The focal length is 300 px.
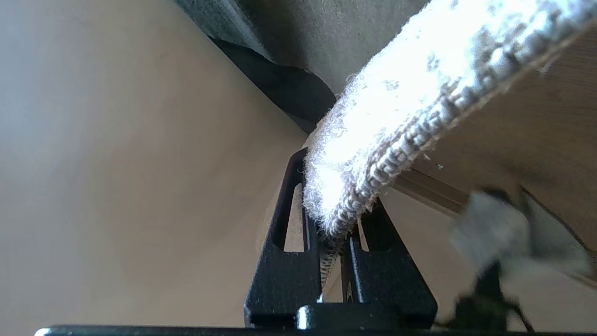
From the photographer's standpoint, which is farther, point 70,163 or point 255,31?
point 255,31

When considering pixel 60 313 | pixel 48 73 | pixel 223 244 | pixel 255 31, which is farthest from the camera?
pixel 255 31

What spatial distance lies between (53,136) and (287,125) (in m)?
0.251

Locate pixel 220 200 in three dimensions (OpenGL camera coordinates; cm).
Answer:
(-10.0, -4.0, -36.8)

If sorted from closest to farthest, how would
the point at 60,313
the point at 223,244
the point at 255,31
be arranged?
1. the point at 60,313
2. the point at 223,244
3. the point at 255,31

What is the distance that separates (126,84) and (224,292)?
0.332m

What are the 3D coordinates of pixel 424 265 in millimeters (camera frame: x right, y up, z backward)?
(304, -240, -738)

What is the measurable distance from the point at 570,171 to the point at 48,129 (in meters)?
0.563

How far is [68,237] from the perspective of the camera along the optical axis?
0.260 meters

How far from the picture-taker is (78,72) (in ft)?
0.706

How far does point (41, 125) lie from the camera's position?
21.4 centimetres

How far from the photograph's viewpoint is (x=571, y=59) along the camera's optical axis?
25.1cm

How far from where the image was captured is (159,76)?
10.08 inches

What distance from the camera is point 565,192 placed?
0.441 metres

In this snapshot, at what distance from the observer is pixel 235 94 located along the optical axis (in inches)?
12.53

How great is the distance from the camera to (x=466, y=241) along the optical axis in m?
0.493

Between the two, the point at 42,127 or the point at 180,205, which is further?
the point at 180,205

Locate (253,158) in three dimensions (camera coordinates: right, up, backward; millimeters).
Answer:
(-60, 13, -380)

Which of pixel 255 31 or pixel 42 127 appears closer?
pixel 42 127

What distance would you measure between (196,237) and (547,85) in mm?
410

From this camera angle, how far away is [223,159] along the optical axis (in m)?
0.345

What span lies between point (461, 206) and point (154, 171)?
2.138ft

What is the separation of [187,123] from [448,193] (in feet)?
2.073
